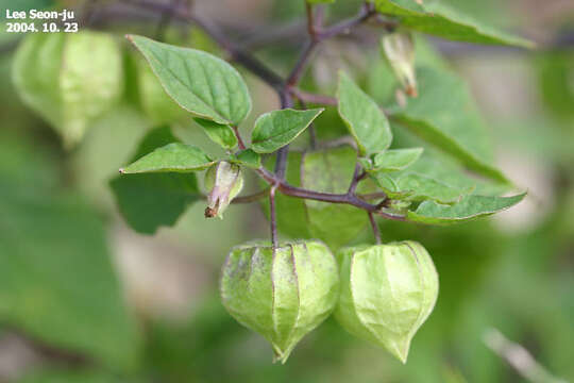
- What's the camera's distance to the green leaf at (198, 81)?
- Maybe 21 centimetres.
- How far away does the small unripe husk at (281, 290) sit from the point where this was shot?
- About 21 centimetres from the camera.
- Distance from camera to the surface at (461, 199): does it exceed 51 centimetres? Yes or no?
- no
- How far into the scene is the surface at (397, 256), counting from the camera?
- Approximately 21 centimetres.
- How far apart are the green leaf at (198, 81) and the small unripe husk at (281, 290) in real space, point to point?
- Close to 5 centimetres.
